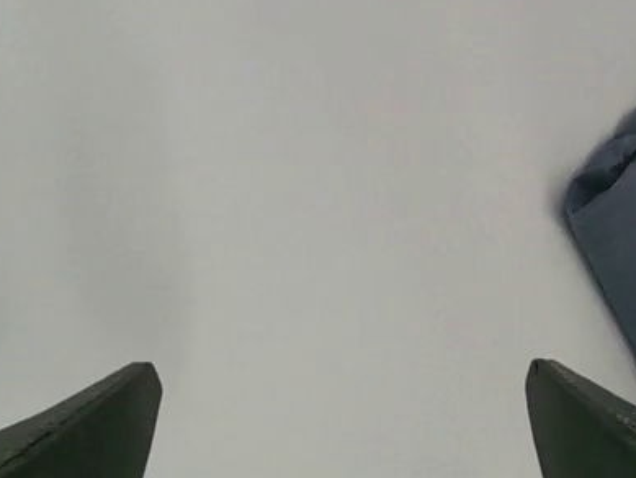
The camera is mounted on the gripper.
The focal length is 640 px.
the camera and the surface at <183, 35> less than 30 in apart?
Yes.

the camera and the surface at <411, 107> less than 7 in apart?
No.

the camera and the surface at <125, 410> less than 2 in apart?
No.

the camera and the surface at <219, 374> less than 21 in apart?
Yes.

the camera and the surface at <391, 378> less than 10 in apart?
No.

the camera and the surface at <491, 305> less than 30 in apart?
Yes.

